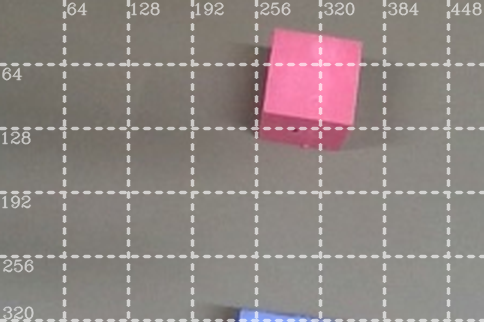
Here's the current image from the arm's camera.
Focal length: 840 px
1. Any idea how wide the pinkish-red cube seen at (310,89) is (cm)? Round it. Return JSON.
{"result_cm": 6}
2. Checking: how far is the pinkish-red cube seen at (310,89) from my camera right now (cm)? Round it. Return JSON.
{"result_cm": 55}
